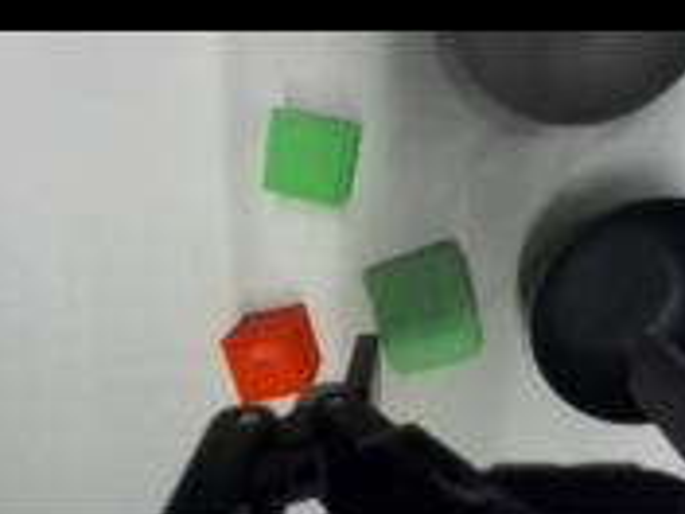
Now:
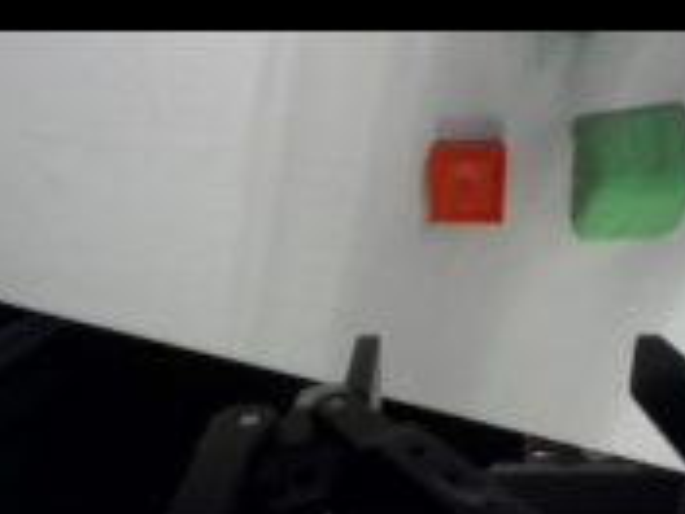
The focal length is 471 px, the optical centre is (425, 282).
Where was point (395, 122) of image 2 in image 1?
[199, 308]
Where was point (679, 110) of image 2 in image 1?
[451, 247]
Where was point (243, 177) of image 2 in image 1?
[70, 387]
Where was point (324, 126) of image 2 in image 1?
[134, 325]
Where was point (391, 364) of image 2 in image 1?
out of view
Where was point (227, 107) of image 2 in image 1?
[35, 328]
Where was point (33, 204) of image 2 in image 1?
out of view
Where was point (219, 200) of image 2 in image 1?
[53, 413]
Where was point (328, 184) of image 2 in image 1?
[155, 375]
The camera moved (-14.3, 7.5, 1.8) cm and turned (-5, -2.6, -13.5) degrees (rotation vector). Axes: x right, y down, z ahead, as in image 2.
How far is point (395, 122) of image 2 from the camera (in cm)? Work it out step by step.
Same point in image 1: (199, 308)
Lens distortion: small
With the camera's turn undone = (199, 308) rotated by (5, 2.6, 13.5) degrees = (229, 217)
Parallax in x = 229 − 395 = -166 px
Pixels from centre = 229 − 425 = -196 px
Depth = (focal length × move right − pixels from centre × move ahead) ÷ parallax = (471 × (-14.3) − (-196) × 1.8) ÷ (-166) = (-6735.3 − (-352.8)) ÷ (-166) = -6382.5 ÷ (-166) = 38.4 cm
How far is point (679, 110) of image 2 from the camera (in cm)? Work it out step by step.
Same point in image 1: (451, 247)
Lens distortion: small
With the camera's turn undone = (451, 247) rotated by (5, 2.6, 13.5) degrees = (485, 215)
Parallax in x = 485 − 679 = -194 px
Pixels from centre = 485 − 425 = 60 px
Depth = (focal length × move right − pixels from centre × move ahead) ÷ parallax = (471 × (-14.3) − 60 × 1.8) ÷ (-194) = (-6735.3 − 108) ÷ (-194) = -6843.3 ÷ (-194) = 35.3 cm
